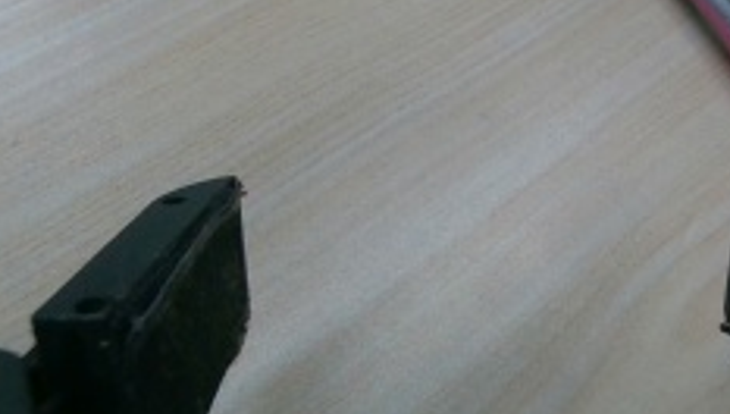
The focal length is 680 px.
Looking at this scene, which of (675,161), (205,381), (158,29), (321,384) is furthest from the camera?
(158,29)

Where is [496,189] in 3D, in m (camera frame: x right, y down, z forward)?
(0.028, -0.004, 0.144)

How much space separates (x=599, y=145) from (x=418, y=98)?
0.043 meters

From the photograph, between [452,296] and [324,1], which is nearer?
[452,296]

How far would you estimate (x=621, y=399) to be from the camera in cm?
12.2

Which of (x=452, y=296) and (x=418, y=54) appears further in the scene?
(x=418, y=54)

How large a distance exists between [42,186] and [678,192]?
13.4 cm

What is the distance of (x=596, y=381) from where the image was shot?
12.3 centimetres

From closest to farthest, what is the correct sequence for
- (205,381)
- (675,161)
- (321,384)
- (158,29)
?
(205,381)
(321,384)
(675,161)
(158,29)

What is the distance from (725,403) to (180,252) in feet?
0.330

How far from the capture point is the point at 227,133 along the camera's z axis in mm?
152

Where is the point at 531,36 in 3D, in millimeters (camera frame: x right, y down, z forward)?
(42, -43, 166)

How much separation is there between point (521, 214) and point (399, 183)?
0.027 meters

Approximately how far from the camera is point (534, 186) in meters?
0.144

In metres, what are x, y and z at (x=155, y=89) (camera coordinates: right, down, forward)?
(-0.047, -0.027, 0.158)

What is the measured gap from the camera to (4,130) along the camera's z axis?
0.153m

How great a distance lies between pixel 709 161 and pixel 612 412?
2.51 inches

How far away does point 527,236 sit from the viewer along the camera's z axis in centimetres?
13.8

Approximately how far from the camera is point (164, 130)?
0.501 feet

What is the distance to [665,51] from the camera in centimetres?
16.3

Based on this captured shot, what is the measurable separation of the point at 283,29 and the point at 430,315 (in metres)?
0.081

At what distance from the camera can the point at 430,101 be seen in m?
0.156

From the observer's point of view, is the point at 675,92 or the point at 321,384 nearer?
the point at 321,384
